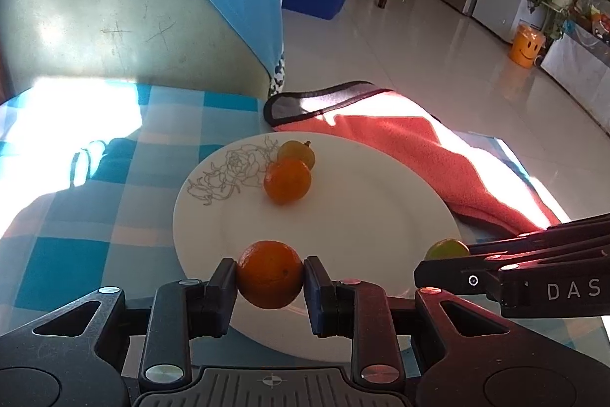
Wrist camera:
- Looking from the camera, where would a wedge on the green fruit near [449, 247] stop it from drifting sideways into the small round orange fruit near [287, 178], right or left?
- Left.
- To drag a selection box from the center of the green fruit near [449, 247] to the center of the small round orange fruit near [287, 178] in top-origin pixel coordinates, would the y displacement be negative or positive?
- Negative.
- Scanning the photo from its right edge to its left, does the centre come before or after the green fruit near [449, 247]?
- After.
